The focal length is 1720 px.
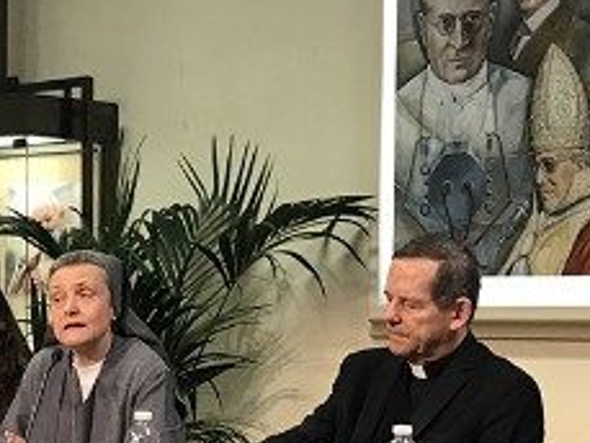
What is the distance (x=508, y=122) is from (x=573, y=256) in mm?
440

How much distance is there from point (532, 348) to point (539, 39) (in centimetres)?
87

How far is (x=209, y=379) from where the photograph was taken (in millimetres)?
5566

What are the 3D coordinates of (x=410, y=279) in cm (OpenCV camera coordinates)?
(24, 12, 350)

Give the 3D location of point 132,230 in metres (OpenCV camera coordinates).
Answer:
(-0.49, 0.03, 5.31)

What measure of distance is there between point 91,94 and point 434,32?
1.50 metres

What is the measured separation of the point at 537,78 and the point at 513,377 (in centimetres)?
151

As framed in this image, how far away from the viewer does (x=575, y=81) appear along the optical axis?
185 inches

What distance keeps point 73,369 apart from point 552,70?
1.62 m

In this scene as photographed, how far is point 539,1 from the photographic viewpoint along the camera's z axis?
4.81m

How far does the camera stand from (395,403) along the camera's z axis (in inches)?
143

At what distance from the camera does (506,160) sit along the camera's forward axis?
191 inches

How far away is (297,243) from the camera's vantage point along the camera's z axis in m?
5.47

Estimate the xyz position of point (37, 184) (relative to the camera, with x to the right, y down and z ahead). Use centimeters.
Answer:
(-89, -13, 612)

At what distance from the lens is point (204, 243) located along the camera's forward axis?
533cm

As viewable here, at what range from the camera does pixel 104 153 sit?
6065 mm

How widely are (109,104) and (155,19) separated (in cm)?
33

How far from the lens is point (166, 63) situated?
5956mm
